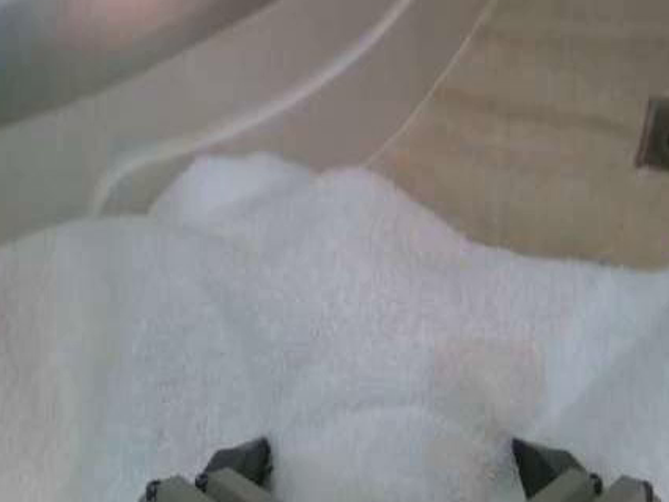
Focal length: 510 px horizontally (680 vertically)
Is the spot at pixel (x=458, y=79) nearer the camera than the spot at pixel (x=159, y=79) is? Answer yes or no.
No.
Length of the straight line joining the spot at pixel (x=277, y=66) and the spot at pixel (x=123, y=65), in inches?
4.9 in.
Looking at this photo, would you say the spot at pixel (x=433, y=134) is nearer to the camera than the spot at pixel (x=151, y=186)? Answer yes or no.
No.
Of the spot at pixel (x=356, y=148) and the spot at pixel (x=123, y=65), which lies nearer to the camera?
The spot at pixel (x=123, y=65).
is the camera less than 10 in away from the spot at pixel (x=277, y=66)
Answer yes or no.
No.
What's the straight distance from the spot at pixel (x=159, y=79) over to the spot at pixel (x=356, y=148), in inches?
7.5 in.
